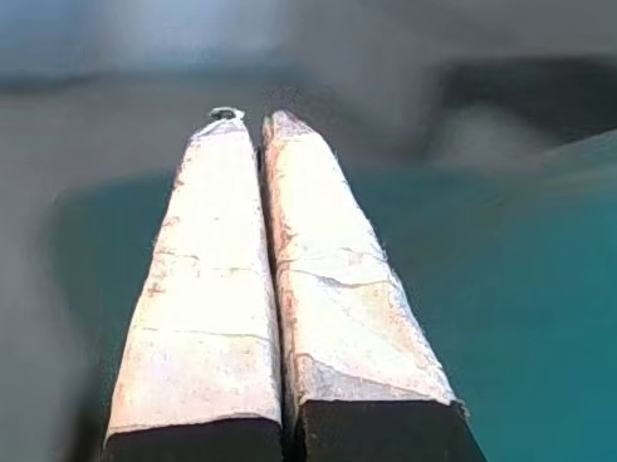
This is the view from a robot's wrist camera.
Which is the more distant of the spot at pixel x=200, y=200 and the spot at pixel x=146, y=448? The spot at pixel x=200, y=200
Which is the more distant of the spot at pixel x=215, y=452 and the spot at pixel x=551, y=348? The spot at pixel x=551, y=348
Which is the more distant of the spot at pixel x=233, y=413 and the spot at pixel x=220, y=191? The spot at pixel x=220, y=191
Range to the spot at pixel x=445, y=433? Approx. 8.1 centimeters
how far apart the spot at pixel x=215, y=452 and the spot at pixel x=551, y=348 Approx. 20.6 centimeters
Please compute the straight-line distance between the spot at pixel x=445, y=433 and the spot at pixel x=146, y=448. Approx. 2.8 centimeters
